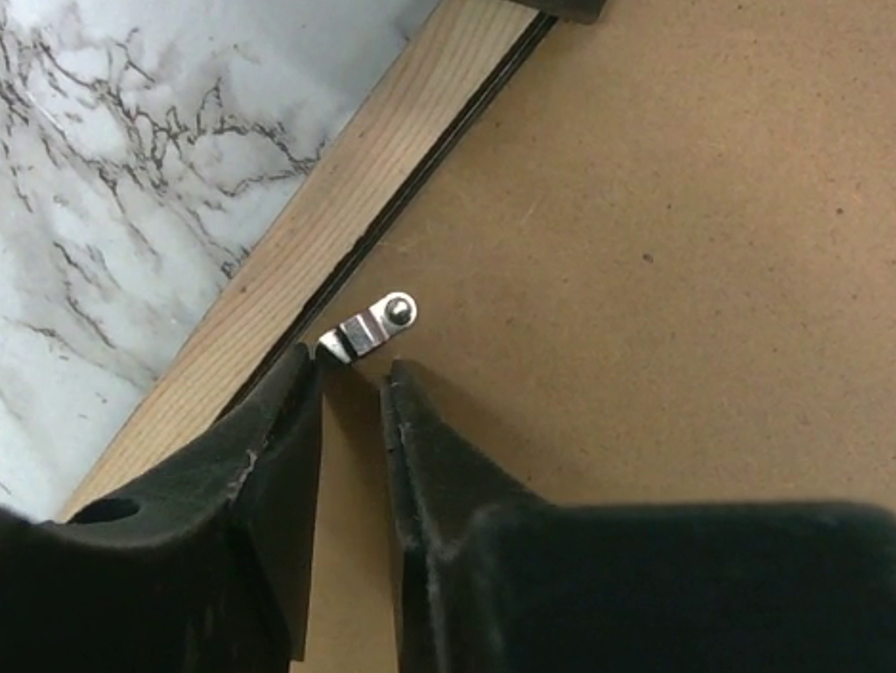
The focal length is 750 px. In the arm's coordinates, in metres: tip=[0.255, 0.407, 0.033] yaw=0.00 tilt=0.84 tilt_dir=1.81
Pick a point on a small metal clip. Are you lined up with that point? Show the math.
Small metal clip: at (362, 333)
Where the gripper would land if lowered straight down: (361, 372)
Gap right in the image ≈ 0.001 m
Gap up in the image ≈ 0.009 m
Image right, in the arm's axes = (cos(yaw), sin(yaw)) = (cos(0.00), sin(0.00)) = (1.000, 0.000)
Image up, in the arm's axes = (-sin(yaw), cos(yaw)) = (0.000, 1.000)
Move = gap right × image right + gap up × image up = 0.001 × (1.000, 0.000) + 0.009 × (0.000, 1.000) = (0.001, 0.009) m
Goal = tip + move = (0.255, 0.407) + (0.001, 0.009) = (0.256, 0.416) m
Distance to move = √(0.001² + 0.009²) = 0.009 m
Lined up (within 0.02 m)? 0.009 < 0.02, so yes
